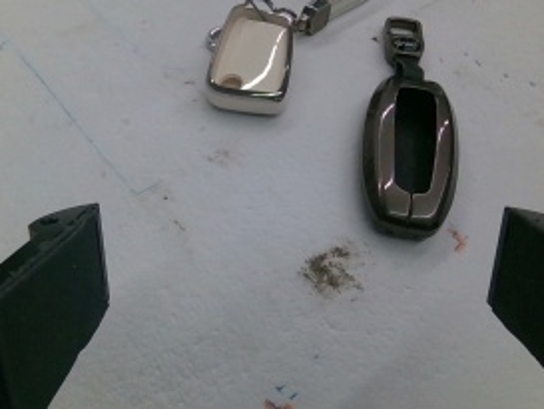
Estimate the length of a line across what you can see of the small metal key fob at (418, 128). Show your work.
True span ≈ 4.0 cm
Endpoints: (365, 128), (455, 128)
Span in the image = 455 - 365 = 90 px
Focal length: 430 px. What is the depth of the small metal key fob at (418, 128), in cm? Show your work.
Depth = focal length × true span / span in the image = 430 × 4.0 / 90 = 19.1 cm
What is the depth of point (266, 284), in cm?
15.7
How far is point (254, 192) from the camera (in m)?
0.183
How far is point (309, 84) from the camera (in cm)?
22.7
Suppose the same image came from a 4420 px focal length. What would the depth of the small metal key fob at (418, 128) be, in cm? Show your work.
Depth = focal length × true span / span in the image = 4420 × 4.0 / 90 = 196.4 cm
